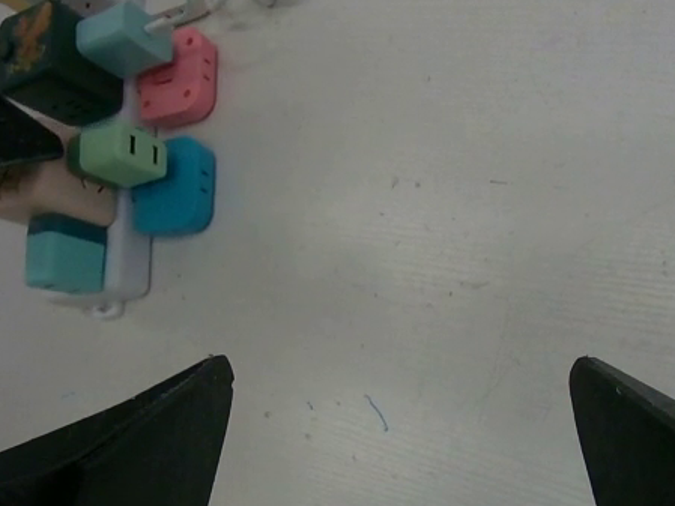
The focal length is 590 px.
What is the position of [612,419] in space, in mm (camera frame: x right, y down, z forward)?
(56, 34, 113)

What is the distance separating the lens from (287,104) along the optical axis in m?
0.406

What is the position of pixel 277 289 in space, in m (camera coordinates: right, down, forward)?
(-0.037, 0.023, 0.378)

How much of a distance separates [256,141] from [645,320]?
271mm

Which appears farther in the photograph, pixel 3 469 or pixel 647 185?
pixel 647 185

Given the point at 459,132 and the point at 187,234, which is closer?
the point at 459,132

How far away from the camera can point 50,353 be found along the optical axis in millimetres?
477

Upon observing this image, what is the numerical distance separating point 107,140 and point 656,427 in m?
0.352

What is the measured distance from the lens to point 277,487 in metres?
0.347

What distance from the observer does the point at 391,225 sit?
346 mm

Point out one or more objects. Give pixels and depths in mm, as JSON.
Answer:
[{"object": "socket", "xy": [137, 265], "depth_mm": 428}]

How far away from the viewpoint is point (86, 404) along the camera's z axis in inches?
17.49

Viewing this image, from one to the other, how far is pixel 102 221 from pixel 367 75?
19.8 centimetres

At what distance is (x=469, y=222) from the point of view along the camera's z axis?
0.321 metres

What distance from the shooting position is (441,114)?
345mm

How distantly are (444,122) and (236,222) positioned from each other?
0.504 feet

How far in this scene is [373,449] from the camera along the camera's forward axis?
321 mm

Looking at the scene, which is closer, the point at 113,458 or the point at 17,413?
the point at 113,458
